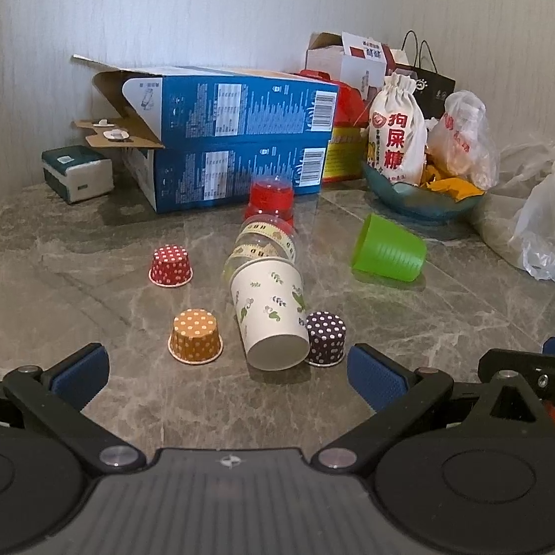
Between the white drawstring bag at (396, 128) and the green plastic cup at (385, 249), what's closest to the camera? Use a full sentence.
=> From the camera's viewpoint, the closer of the white drawstring bag at (396, 128) and the green plastic cup at (385, 249) is the green plastic cup.
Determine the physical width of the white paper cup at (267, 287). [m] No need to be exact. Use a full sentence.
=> The real width of the white paper cup at (267, 287) is roughly 0.06 metres.
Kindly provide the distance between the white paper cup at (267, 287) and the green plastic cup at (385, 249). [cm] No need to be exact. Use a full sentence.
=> The distance from the white paper cup at (267, 287) to the green plastic cup at (385, 249) is 18 centimetres.
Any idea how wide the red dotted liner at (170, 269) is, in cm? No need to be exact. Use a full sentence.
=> The red dotted liner at (170, 269) is approximately 4 centimetres in width.
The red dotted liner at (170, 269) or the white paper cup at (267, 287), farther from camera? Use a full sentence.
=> Measured from the camera, the farther of the red dotted liner at (170, 269) and the white paper cup at (267, 287) is the red dotted liner.
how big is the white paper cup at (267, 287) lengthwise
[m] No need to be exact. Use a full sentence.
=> Based on the photo, the length of the white paper cup at (267, 287) is estimated at 0.10 metres.
